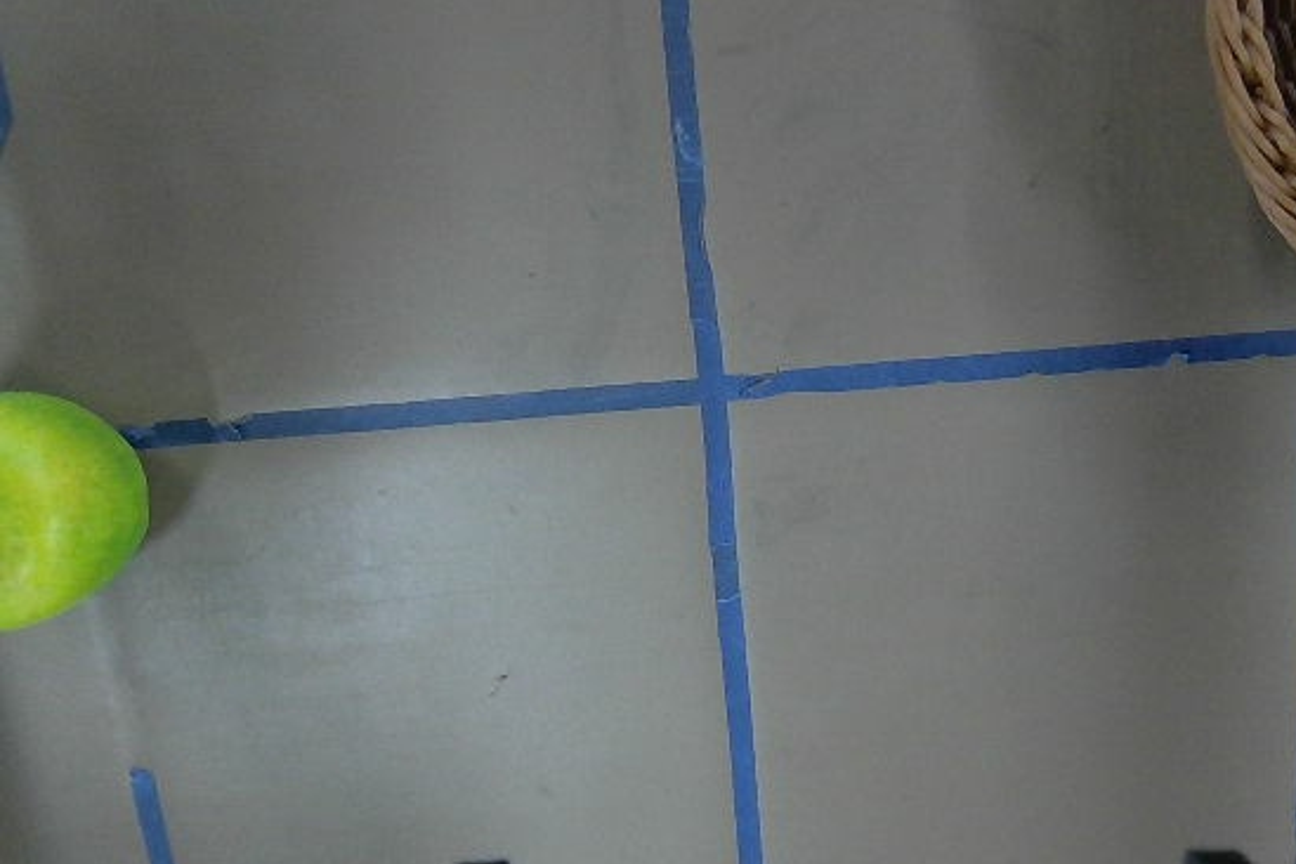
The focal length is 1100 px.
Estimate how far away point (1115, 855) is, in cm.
46.8
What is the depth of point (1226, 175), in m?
0.400
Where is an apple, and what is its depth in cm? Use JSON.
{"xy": [72, 475], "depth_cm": 36.4}
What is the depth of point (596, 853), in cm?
46.2
